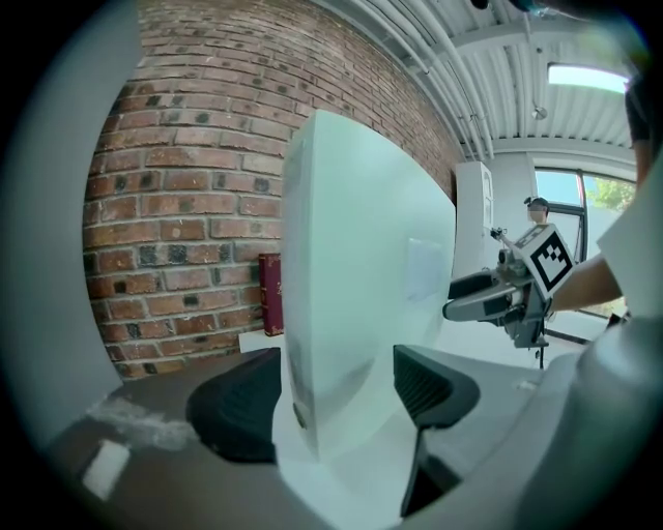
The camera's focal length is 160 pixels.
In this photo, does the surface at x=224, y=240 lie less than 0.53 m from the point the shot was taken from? yes
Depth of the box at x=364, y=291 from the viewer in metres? 0.070 m
